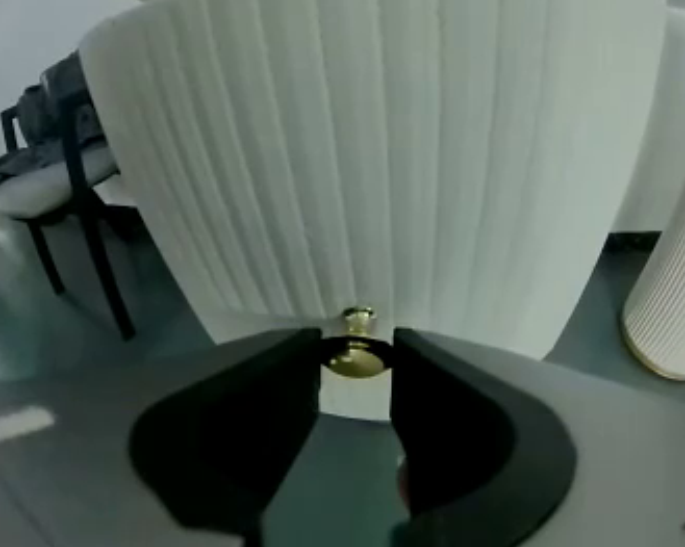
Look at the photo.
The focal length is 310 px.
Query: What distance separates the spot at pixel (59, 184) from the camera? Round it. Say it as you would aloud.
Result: fifty-five centimetres
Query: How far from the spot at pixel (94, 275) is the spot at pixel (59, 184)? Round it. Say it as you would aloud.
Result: fifty-two centimetres
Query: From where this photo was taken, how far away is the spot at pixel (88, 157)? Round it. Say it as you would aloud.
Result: sixty-seven centimetres
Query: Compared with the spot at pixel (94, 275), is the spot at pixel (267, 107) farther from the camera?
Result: no
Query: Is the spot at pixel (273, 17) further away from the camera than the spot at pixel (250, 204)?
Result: no
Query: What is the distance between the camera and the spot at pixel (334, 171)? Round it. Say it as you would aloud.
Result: ten centimetres
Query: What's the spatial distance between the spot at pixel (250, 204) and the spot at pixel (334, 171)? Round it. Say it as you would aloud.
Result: three centimetres
